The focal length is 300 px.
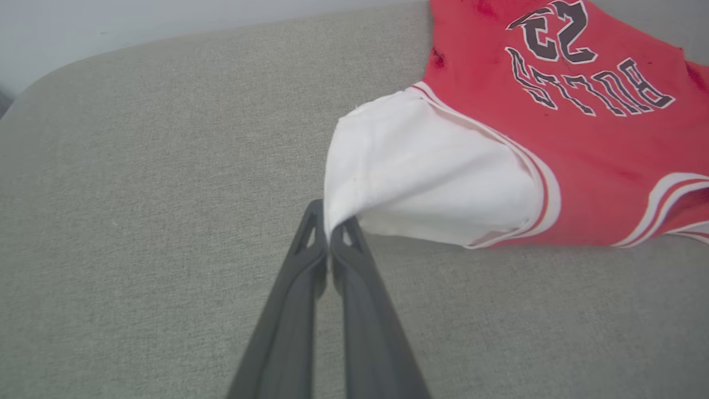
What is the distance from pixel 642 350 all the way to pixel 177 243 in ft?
1.027

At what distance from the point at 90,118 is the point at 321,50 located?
246 mm

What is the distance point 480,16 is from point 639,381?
1.103 ft

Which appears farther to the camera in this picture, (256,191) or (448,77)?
(448,77)

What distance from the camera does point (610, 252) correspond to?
201 millimetres

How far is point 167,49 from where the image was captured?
0.330 m

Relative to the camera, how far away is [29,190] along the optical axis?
0.770 ft

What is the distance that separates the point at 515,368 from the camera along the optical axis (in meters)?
0.176

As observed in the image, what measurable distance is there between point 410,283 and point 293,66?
238 millimetres

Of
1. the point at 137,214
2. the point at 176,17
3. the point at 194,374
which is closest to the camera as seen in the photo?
the point at 194,374

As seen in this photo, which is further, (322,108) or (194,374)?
(322,108)

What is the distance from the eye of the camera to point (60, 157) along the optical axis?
0.819 feet

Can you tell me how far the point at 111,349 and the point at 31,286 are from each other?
3.53 inches

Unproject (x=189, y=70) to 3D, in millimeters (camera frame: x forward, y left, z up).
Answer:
(301, 179, 140)

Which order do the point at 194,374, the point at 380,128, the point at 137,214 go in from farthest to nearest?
the point at 137,214 → the point at 194,374 → the point at 380,128

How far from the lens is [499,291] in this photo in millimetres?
191

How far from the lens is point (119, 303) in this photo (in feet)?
0.619

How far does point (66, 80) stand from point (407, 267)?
0.436m

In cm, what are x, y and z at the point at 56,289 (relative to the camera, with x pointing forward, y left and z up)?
(19.4, 21.3, -6.5)

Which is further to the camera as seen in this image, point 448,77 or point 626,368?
point 448,77

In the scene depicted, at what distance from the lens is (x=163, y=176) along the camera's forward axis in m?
0.231

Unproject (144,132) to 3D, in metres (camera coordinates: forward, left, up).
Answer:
(0.256, 0.194, 0.062)

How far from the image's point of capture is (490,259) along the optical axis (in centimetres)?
19.9
